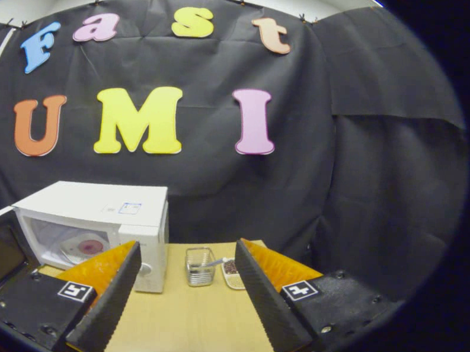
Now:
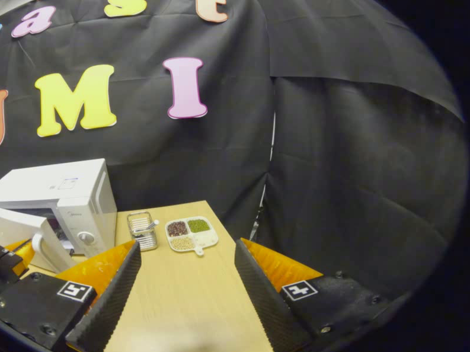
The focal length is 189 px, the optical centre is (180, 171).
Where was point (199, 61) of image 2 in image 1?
[268, 95]
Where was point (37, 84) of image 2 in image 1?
[99, 96]
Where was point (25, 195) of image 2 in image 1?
[77, 213]
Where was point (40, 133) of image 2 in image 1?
[97, 148]
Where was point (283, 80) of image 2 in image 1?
[344, 119]
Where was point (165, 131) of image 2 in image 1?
[230, 165]
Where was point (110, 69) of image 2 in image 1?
[179, 92]
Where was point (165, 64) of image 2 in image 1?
[234, 94]
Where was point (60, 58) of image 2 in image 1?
[126, 73]
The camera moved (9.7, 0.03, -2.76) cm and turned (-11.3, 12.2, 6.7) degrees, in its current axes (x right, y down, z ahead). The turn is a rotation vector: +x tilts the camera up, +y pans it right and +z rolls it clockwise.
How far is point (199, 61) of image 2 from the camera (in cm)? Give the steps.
Match in image 1: (268, 95)
Lens distortion: too large to triangulate
Depth by eye ≈ 68.8 cm
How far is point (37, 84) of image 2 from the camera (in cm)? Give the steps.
Match in image 1: (99, 96)
Lens distortion: too large to triangulate
Depth by eye ≈ 52.5 cm
